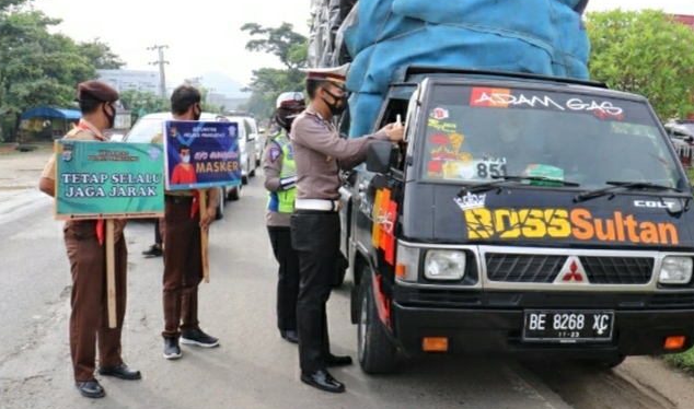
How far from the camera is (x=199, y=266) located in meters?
4.97

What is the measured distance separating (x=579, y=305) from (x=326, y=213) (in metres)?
1.59

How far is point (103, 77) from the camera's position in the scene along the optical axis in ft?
209

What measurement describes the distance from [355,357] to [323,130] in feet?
5.84

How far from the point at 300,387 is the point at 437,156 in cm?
172

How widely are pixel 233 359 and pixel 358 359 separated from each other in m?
0.89

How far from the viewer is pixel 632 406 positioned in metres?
4.10

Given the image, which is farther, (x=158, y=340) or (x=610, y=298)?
(x=158, y=340)

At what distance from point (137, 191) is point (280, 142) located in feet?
4.26

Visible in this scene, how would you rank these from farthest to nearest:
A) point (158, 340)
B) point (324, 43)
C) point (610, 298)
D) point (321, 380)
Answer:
point (324, 43)
point (158, 340)
point (321, 380)
point (610, 298)

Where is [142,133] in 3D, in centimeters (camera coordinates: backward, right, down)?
(-1117, -338, -117)

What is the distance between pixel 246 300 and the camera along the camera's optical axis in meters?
6.50

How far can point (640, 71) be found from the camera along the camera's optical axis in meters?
11.4

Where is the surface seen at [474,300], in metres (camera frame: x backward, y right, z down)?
(-3.47, 0.66, 0.50)

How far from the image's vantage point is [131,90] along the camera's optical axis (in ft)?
189

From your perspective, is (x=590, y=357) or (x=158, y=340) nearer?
(x=590, y=357)

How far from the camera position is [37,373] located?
14.6 feet

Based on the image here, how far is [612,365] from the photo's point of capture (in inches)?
180

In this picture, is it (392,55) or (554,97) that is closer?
(554,97)

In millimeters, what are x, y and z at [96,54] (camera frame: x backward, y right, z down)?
(-57802, -21378, -12867)

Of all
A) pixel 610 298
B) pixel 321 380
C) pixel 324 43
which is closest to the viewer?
pixel 610 298

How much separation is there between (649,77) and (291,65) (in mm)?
52397

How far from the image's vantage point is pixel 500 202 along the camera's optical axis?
11.8ft
